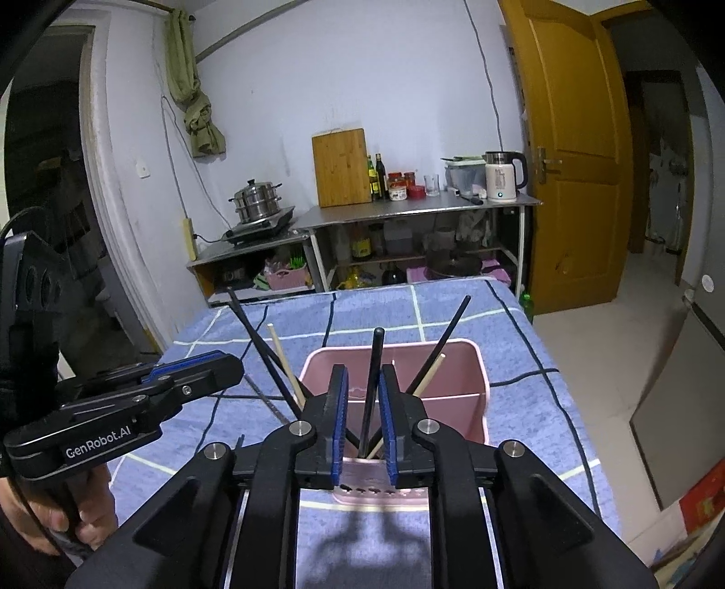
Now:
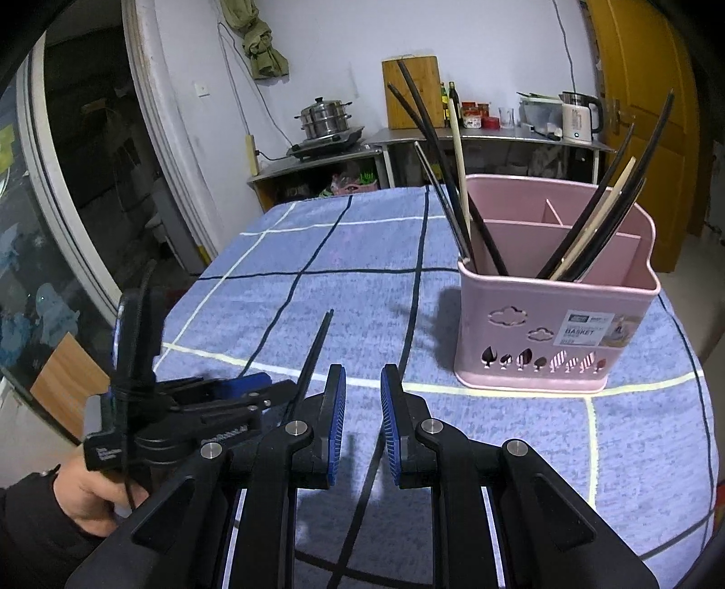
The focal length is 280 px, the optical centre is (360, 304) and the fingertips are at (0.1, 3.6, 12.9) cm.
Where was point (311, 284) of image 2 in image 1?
[228, 408]
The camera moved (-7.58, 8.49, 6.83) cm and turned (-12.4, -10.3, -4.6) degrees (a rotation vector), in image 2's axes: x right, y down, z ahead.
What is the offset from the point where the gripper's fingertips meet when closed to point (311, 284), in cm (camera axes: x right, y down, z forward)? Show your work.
In image 1: (228, 408)
Lens distortion: too large to triangulate
Depth ≈ 36.4 cm
Right of the camera = (x − centre x) × depth / focal length = (311 − 360) × 36.4 / 280 = -6.4 cm
Down from the camera = (y − centre y) × depth / focal length = (284 − 304) × 36.4 / 280 = -2.6 cm
Offset = (right, down, depth) − fingertips = (-6.4, -2.6, 36.4) − (0.1, 3.6, 12.9) = (-6.5, -6.2, 23.5) cm
If I closed now, would that point be between the fingertips? no
